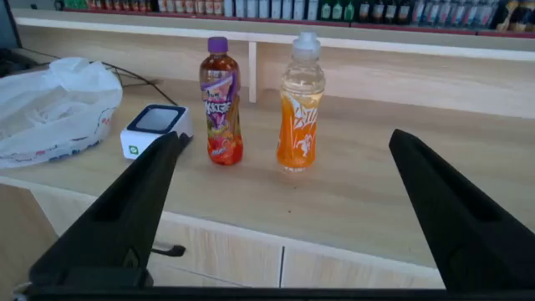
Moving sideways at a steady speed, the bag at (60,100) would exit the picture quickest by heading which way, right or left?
left
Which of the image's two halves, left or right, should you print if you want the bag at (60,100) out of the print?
right
